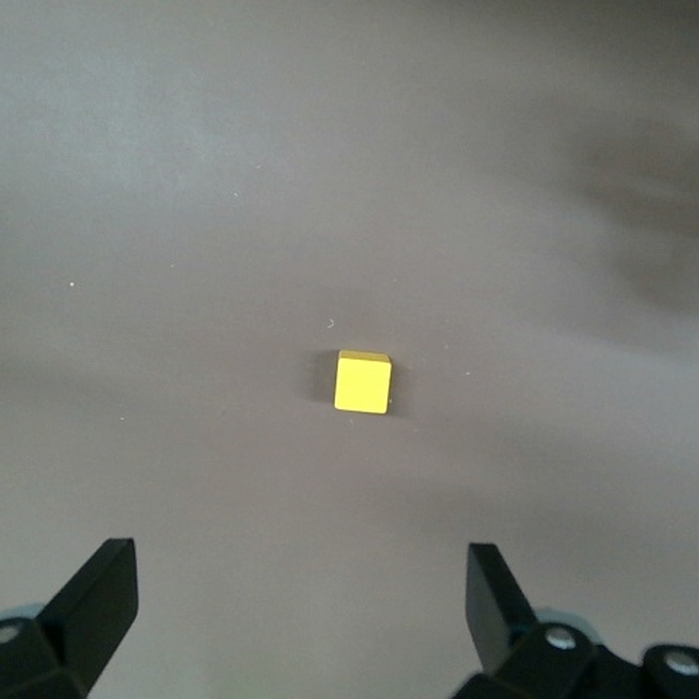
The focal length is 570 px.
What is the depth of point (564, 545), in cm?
60.7
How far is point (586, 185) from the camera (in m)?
0.54
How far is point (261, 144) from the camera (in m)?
0.55
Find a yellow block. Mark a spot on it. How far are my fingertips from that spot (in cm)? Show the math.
Where the fingertips would meet: at (307, 556), depth ≈ 16.4 cm
Yellow block: at (364, 372), depth ≈ 53.0 cm
Forward = object depth - fingertip depth = 53.0 - 16.4 = 36.6 cm
Right of the fingertips ≈ 3.0 cm
Down from the fingertips ≈ -4.1 cm
Straight-line distance = sqrt(forward^2 + right^2 + down^2) = sqrt(36.6^2 + 3.0^2 + (-4.1)^2) = 37.0 cm
